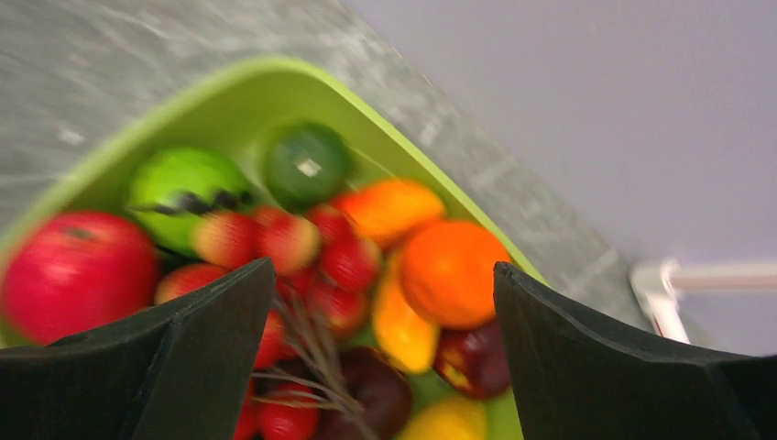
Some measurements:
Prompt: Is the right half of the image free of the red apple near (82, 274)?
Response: yes

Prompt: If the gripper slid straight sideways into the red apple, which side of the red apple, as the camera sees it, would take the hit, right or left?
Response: right

